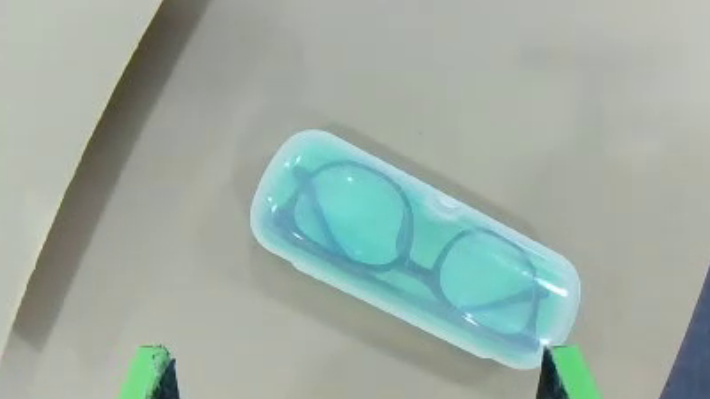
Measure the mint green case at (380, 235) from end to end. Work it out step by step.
Physical size ≈ 16.4 cm
Opposite edges: (262, 176), (569, 329)
Size in pixels = √((569 - 262)² + (329 - 176)²) = 343 px
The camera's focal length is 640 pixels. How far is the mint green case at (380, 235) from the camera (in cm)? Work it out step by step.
Distance = focal length × physical size / size in pixels = 640 × 16.4 / 343 = 30.6 cm
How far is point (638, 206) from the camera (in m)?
0.342
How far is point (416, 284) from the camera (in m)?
0.290
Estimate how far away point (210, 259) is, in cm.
29.4
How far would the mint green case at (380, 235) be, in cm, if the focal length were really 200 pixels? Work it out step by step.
Distance = focal length × physical size / size in pixels = 200 × 16.4 / 343 = 9.6 cm
